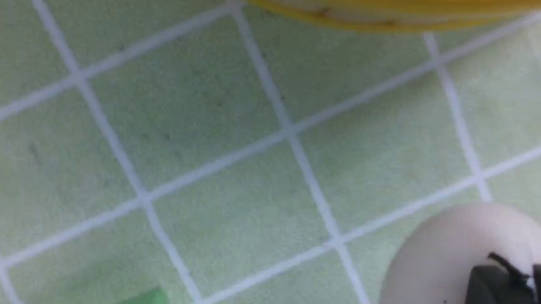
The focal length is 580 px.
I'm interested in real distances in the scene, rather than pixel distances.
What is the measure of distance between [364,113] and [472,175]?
0.039 meters

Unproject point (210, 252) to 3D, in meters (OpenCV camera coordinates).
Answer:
(-0.018, 0.031, 0.178)

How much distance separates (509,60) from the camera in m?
0.170

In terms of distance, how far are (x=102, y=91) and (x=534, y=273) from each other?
12.0cm

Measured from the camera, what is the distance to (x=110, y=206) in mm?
174

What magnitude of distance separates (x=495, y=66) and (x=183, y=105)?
0.300 ft

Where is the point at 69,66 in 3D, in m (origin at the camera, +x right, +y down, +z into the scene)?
(-0.056, -0.024, 0.165)

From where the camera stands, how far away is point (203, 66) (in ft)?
0.547

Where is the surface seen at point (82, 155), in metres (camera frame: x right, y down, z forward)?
(-0.054, 0.001, 0.170)

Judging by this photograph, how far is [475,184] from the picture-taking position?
0.177m

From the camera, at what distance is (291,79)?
169 mm

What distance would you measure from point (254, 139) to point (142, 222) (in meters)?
0.042

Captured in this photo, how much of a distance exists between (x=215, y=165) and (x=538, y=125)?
3.83 inches

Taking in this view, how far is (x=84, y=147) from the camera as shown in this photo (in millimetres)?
170

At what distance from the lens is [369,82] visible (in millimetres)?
170

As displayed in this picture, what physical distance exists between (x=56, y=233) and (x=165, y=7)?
74mm

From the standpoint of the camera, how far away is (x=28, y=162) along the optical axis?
0.170m

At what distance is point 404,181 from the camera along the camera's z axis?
176 mm
